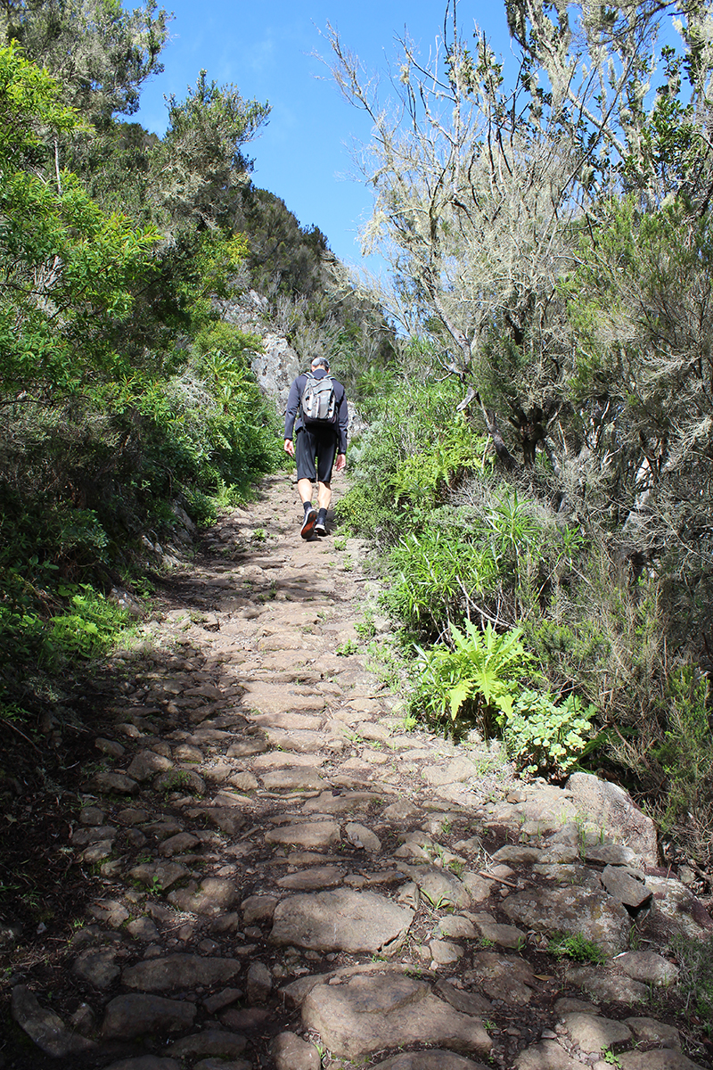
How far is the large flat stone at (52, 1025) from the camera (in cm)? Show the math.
Edges: (13, 987), (89, 1049)
Real span ≈ 25.2 cm
Span in pixels = √((89 − 13)² + (1049 − 987)²) = 98 px
Focal length ≈ 680 px
Distance from the camera = focal length × real span / span in pixels = 680 × 25.2 / 98 = 174.9 cm
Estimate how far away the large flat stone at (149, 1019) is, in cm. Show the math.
Edges: (104, 1016), (195, 1016)
Real span ≈ 24.3 cm
Span in pixels = 195 − 104 = 91 px
Distance from the camera = focal length × real span / span in pixels = 680 × 24.3 / 91 = 181.6 cm
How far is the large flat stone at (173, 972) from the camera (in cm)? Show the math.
Edges: (121, 974), (240, 967)
Real span ≈ 35.0 cm
Span in pixels = √((240 − 121)² + (974 − 967)²) = 119 px
Distance from the camera = focal length × real span / span in pixels = 680 × 35.0 / 119 = 200.0 cm
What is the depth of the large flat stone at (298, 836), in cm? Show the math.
Edges: (264, 838), (340, 833)
Real span ≈ 31.0 cm
Span in pixels = √((340 − 264)² + (838 − 833)²) = 76 px
Distance from the camera = focal length × real span / span in pixels = 680 × 31.0 / 76 = 277.4 cm
